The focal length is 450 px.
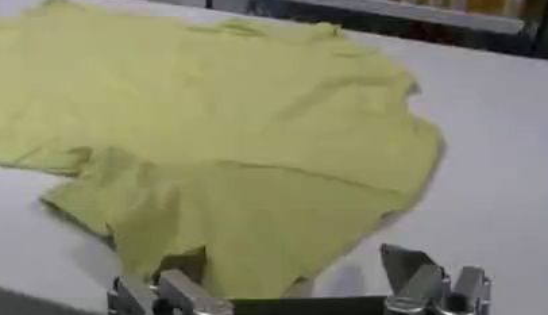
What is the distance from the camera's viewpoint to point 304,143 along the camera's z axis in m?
0.355

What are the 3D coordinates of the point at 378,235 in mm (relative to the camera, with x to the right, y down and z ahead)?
(63, 47, 265)

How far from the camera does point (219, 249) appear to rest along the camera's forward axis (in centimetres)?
24.4

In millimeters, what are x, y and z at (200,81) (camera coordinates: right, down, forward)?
(-74, -76, 453)

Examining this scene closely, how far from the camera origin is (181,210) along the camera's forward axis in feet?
0.888

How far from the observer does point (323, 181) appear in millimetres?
308

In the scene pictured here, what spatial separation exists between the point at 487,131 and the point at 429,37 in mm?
1139

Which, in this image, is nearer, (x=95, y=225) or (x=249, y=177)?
(x=95, y=225)

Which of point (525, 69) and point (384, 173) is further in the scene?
point (525, 69)

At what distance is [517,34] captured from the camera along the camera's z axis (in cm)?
128.8

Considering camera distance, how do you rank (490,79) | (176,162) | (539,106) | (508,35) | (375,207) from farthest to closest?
1. (508,35)
2. (490,79)
3. (539,106)
4. (176,162)
5. (375,207)

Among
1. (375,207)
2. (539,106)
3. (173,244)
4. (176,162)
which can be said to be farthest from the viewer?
(539,106)

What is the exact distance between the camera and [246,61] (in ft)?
1.701

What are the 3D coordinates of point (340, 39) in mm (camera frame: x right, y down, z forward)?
(94, -164, 626)

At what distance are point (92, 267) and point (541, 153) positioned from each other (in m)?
0.361

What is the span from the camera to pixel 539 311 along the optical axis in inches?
8.69

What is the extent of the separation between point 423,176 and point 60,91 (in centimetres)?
32.4

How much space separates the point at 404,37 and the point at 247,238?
56.06 inches

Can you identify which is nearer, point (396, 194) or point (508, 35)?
point (396, 194)

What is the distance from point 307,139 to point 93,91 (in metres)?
0.205

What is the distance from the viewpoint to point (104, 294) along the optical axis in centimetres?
21.1

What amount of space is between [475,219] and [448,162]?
0.073 meters

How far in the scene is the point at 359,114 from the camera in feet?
1.356
